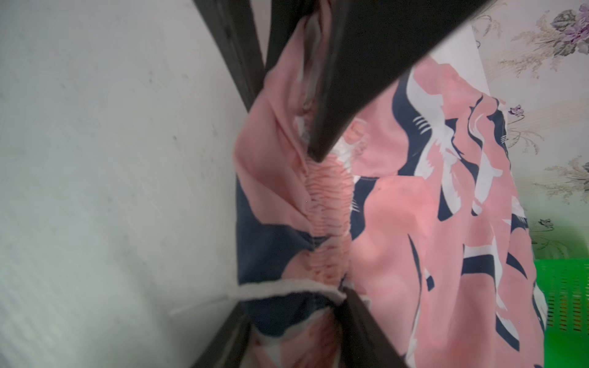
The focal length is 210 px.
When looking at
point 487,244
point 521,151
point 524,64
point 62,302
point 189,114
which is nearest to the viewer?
point 62,302

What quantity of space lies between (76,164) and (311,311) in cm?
9.4

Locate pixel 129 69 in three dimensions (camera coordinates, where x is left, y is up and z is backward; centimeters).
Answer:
(6.3, 4.1, -7.9)

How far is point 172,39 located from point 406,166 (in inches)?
5.78

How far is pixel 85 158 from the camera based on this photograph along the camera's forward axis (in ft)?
0.23

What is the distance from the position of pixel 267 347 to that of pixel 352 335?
31 millimetres

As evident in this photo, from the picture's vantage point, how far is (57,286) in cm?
6.4

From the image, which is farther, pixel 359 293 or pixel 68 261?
pixel 359 293

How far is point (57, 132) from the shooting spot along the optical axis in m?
0.07

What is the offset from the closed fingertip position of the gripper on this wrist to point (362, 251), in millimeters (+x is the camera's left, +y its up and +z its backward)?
(-38, 15, -20)

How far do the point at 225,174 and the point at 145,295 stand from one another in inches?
2.05

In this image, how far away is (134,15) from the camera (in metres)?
0.08

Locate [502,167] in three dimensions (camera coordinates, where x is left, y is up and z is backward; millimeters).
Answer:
(-261, 19, -258)

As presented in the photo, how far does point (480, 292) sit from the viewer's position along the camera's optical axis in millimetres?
160

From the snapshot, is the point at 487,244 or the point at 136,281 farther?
the point at 487,244

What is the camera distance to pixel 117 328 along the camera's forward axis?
0.232 feet

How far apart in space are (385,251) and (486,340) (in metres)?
0.11

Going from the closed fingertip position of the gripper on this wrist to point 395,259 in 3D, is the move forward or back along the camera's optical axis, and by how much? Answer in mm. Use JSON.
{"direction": "forward", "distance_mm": 25}

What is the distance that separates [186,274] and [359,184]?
101mm

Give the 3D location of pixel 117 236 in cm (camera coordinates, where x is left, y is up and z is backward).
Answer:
(6.2, -1.8, -7.3)

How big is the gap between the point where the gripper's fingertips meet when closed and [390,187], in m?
0.09

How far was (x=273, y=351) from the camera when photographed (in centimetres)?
7.4

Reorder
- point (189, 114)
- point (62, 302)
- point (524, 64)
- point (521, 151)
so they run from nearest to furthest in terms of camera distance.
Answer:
point (62, 302)
point (189, 114)
point (524, 64)
point (521, 151)

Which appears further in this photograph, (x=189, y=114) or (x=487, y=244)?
(x=487, y=244)

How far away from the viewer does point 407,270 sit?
0.12 metres

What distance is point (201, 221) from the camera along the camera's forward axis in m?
0.09

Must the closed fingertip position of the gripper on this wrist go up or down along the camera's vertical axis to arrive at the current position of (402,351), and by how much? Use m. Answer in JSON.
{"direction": "down", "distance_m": 0.031}
